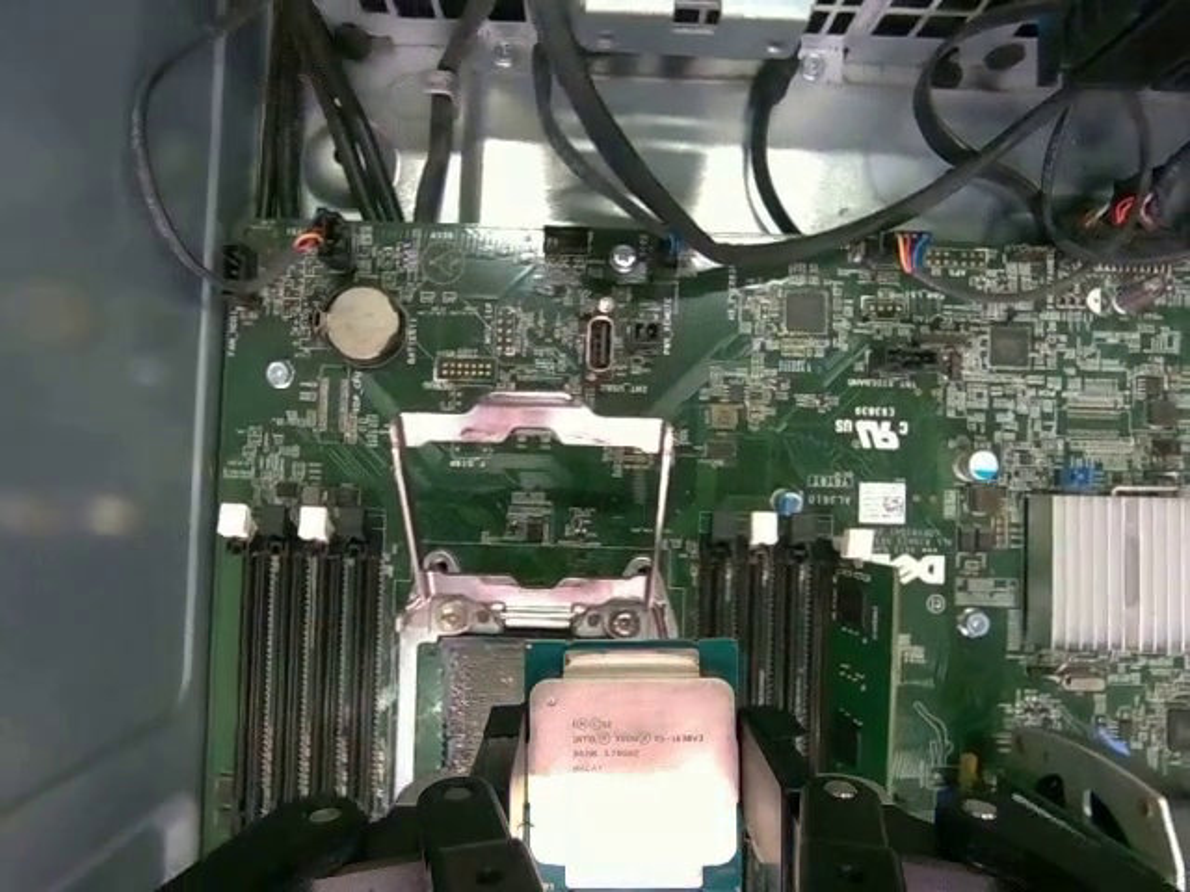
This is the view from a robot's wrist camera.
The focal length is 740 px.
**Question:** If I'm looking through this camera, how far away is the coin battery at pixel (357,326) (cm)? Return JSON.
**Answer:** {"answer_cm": 20.0}

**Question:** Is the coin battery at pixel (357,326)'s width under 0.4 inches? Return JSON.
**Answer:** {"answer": false}

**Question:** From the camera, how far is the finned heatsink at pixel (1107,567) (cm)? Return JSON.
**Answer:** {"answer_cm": 19.7}

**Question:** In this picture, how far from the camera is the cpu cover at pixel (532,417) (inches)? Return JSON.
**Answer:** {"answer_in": 8.0}

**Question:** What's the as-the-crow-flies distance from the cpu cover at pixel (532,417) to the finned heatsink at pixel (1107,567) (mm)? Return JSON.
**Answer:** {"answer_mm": 161}

